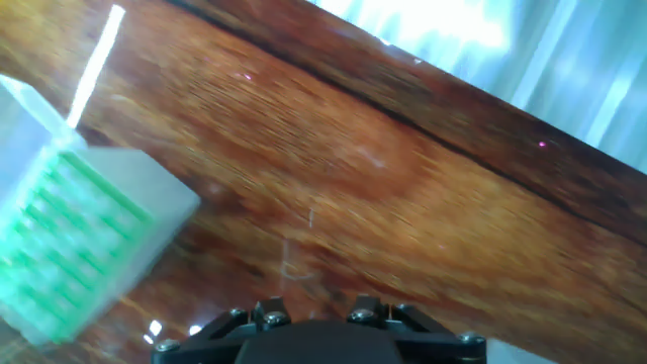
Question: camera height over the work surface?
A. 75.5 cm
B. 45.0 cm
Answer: B

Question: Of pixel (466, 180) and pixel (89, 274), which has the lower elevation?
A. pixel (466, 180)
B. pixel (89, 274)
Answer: A

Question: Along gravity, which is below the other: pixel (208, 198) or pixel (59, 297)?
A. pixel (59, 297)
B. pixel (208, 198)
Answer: B

